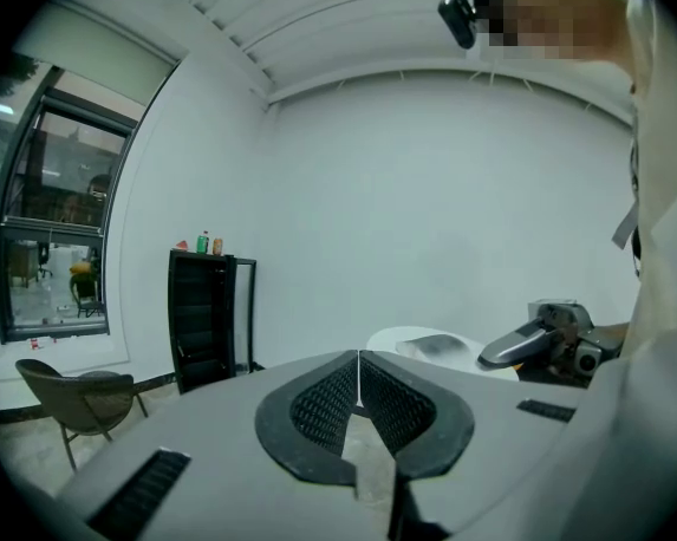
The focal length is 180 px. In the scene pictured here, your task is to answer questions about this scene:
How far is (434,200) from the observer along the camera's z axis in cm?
89.0

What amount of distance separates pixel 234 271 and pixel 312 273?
500 millimetres

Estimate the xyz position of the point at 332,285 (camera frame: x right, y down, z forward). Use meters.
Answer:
(-0.038, 0.095, 1.139)

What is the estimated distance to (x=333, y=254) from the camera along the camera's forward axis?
1.14 metres

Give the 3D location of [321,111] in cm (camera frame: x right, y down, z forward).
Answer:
(-16.9, -136.2, 122.8)

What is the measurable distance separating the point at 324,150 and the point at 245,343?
5.443 feet

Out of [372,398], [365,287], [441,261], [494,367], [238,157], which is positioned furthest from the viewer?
[238,157]

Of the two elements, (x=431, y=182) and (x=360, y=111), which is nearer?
(x=431, y=182)

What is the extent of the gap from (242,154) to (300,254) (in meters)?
1.11

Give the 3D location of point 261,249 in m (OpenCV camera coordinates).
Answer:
(-0.624, -0.166, 1.396)

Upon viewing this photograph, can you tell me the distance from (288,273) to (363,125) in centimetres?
121.9

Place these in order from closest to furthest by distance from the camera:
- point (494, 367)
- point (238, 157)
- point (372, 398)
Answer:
point (372, 398), point (494, 367), point (238, 157)

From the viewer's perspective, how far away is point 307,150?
1.26m

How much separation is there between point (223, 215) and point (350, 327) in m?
1.30

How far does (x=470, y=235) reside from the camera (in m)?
0.81

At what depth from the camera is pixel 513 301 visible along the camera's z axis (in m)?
0.69

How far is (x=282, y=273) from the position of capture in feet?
4.27

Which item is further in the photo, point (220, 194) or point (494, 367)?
point (220, 194)

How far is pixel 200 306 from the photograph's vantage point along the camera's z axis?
112.4 centimetres

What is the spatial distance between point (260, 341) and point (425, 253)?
142.7 cm

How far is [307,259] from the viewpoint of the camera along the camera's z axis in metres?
1.22

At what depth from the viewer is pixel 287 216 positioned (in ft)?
4.27

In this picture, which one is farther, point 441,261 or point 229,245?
point 229,245
